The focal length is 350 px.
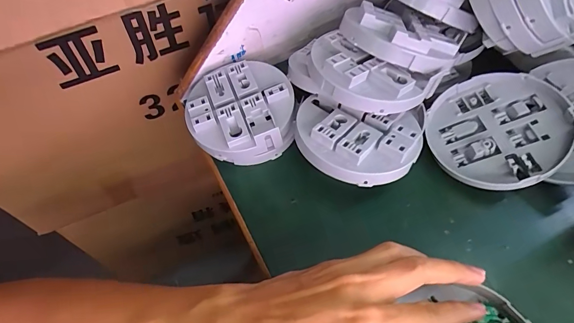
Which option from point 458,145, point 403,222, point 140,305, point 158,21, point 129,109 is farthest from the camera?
point 129,109

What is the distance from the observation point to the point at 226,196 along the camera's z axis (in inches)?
11.90

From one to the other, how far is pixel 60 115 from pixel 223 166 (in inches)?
8.92

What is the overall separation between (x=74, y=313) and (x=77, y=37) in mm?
256

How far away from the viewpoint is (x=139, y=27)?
35.8 centimetres

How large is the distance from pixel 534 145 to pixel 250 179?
9.34 inches

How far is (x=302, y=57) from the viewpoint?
1.099 feet

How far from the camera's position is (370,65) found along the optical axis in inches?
11.38

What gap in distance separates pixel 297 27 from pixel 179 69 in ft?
0.515

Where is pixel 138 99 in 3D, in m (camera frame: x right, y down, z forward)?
(-0.189, -0.079, 0.428)

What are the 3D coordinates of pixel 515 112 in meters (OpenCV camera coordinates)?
(0.195, -0.042, 0.320)

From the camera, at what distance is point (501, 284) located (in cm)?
28.0

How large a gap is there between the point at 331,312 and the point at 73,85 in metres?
0.352

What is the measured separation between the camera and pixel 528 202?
0.315 metres

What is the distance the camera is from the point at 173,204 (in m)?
0.703

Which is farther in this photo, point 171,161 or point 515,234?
point 171,161

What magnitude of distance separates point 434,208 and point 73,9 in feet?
1.173

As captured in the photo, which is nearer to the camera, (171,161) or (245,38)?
(245,38)

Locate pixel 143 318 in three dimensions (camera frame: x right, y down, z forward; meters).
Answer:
(-0.104, 0.113, 0.248)

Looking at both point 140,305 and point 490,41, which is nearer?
point 140,305

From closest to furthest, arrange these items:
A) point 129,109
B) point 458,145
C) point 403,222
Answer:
point 403,222 → point 458,145 → point 129,109

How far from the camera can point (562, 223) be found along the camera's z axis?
0.304 metres

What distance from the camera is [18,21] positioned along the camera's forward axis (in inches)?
12.21
